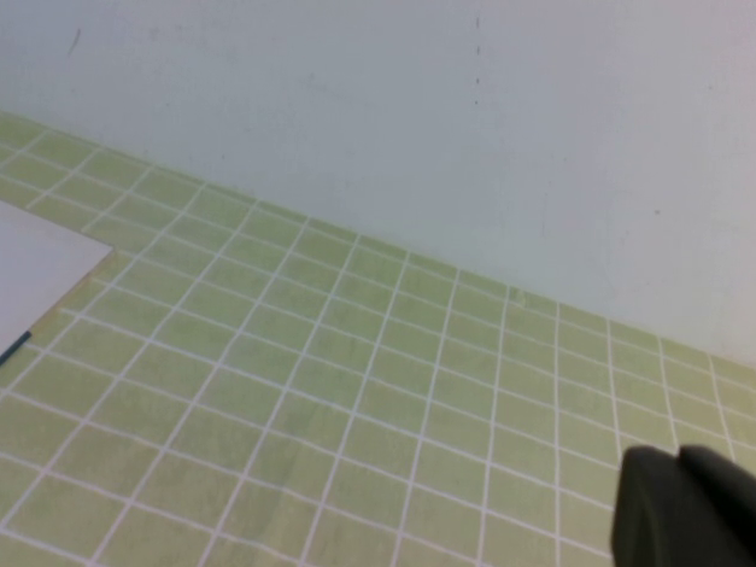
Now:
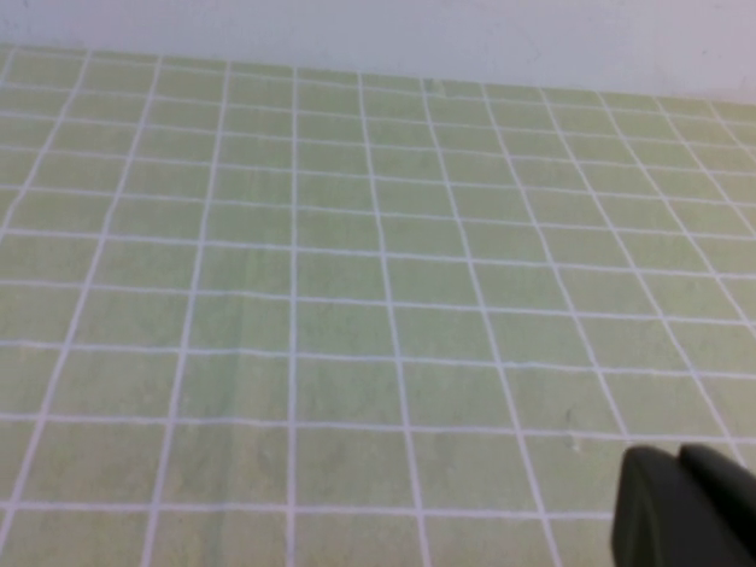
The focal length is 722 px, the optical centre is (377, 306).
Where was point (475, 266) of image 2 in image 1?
[493, 469]
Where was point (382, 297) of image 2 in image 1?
[408, 475]
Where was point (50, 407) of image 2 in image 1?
[143, 491]
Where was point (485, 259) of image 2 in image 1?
[503, 466]
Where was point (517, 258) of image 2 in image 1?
[530, 473]
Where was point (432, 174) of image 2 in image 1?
[486, 376]
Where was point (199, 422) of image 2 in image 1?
[239, 537]
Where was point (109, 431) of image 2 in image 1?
[176, 523]
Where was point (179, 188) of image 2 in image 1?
[286, 337]
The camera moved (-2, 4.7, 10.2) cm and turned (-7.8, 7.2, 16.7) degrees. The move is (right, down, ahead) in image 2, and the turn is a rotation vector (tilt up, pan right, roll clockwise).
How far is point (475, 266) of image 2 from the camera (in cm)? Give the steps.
Match in image 1: (493, 469)
Lens distortion: small
With the camera's turn undone = (493, 469) rotated by (7.8, -7.2, -16.7) degrees = (428, 342)
Parallax in y = 342 - 266 = 76 px
Pixels from centre = 342 - 306 = 36 px
Depth = (focal length * move down - pixels from centre * move ahead) / parallax = (722 * 4.7 - 36 * 10.2) / 76 = (3393.4 - 367.2) / 76 = 3026.2 / 76 = 39.8 cm
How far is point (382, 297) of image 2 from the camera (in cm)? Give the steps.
Match in image 1: (408, 475)
Lens distortion: small
With the camera's turn undone = (408, 475) rotated by (7.8, -7.2, -16.7) degrees = (351, 372)
Parallax in y = 372 - 297 = 75 px
Pixels from centre = 372 - 306 = 66 px
Depth = (focal length * move down - pixels from centre * move ahead) / parallax = (722 * 4.7 - 66 * 10.2) / 75 = (3393.4 - 673.2) / 75 = 2720.2 / 75 = 36.3 cm
